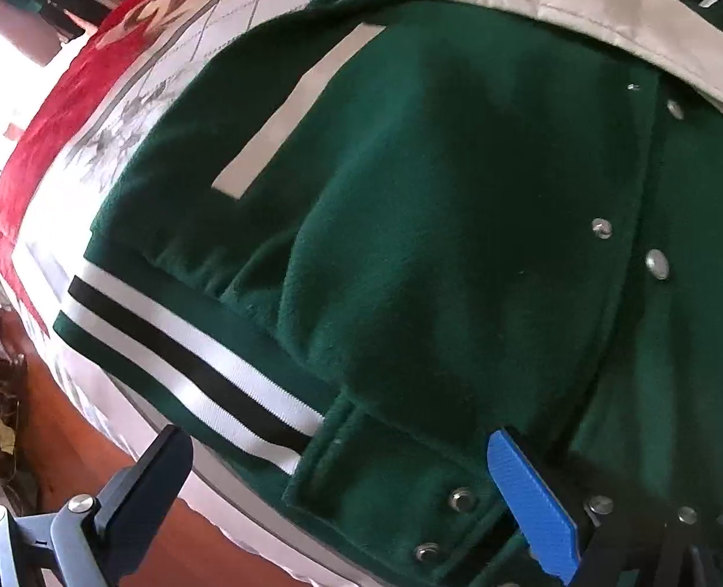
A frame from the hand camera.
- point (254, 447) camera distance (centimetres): 13
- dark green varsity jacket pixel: (452, 206)
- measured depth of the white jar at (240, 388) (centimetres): Not in frame.
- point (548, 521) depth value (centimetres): 7
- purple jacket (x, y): Not in the image.
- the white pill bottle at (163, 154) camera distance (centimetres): Not in this picture.
